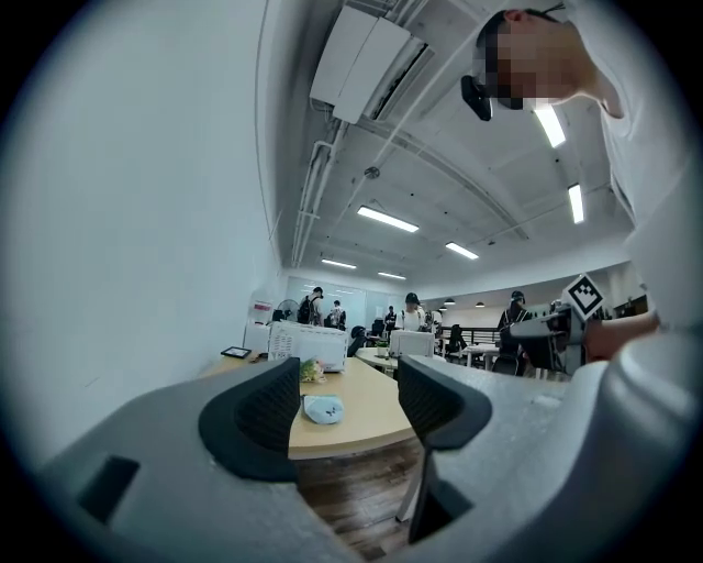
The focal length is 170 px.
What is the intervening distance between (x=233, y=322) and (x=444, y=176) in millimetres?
3771

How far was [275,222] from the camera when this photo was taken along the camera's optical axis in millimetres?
2554

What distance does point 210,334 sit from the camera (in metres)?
0.879

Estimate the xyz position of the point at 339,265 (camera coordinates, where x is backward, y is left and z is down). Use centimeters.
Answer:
(-584.5, 40.3, -41.5)

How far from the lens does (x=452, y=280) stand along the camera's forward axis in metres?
5.172

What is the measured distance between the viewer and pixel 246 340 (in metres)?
1.772

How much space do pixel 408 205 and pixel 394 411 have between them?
12.676 ft

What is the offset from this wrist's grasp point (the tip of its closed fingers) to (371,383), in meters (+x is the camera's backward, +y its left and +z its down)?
(-0.721, -0.107, 0.540)

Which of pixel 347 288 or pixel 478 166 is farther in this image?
pixel 347 288

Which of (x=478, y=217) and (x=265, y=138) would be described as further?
(x=478, y=217)

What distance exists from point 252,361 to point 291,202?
350.7cm

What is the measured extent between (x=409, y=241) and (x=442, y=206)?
1875 millimetres

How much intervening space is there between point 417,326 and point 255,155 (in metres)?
2.540

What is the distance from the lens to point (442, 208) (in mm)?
3351

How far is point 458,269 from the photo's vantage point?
200.28 inches

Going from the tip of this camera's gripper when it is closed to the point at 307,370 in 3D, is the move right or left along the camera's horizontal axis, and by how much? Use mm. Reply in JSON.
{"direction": "left", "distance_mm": 229}

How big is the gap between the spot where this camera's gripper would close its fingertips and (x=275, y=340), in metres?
0.890

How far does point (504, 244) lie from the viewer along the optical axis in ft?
12.703

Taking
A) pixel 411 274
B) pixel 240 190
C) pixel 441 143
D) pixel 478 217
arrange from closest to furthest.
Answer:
1. pixel 240 190
2. pixel 441 143
3. pixel 478 217
4. pixel 411 274

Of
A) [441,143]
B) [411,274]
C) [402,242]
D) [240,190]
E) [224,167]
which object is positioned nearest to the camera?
[224,167]

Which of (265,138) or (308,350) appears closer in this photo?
(308,350)

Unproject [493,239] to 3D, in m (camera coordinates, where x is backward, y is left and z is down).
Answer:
(-3.803, -4.047, -1.082)

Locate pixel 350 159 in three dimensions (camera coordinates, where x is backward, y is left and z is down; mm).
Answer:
(-2535, 6, -2041)

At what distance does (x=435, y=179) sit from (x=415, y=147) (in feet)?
2.896

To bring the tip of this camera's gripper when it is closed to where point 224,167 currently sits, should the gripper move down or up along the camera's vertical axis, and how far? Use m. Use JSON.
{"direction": "up", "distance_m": 0.630}

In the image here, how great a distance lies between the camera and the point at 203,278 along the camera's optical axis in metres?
0.739

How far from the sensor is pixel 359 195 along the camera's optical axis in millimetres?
3446
